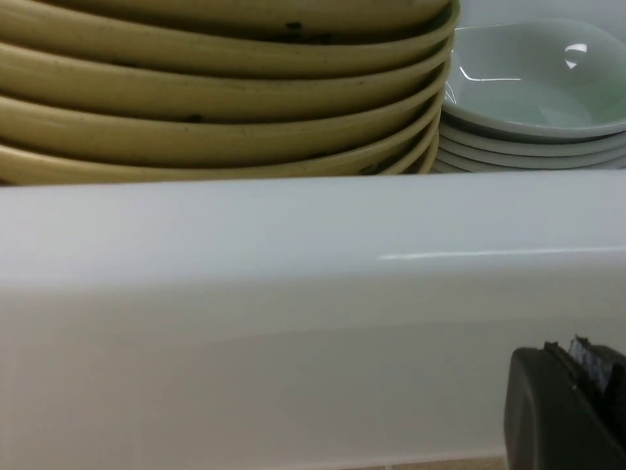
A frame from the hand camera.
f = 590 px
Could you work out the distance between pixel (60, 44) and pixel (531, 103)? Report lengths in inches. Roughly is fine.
approx. 11 in
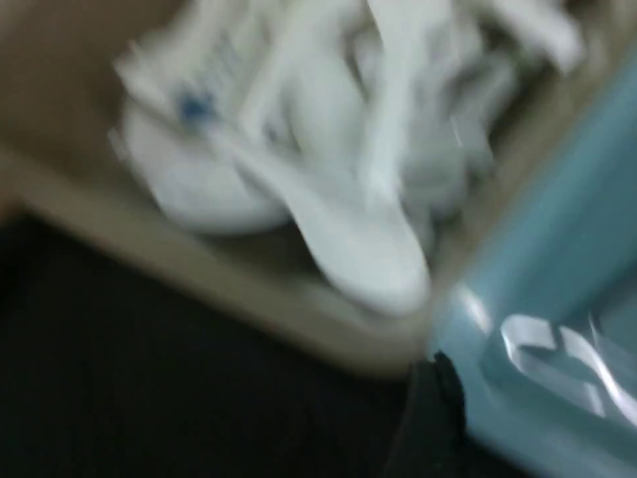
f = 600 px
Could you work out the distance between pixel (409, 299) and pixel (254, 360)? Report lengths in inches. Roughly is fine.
approx. 4 in
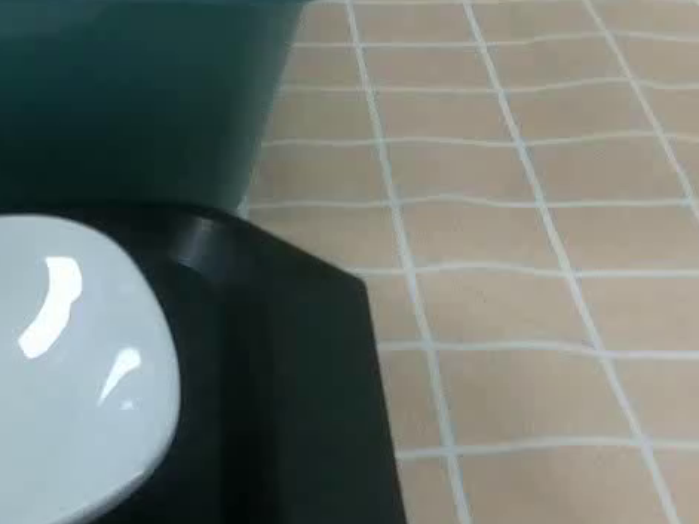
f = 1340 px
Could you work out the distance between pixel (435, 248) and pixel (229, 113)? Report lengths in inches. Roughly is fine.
approx. 3 in
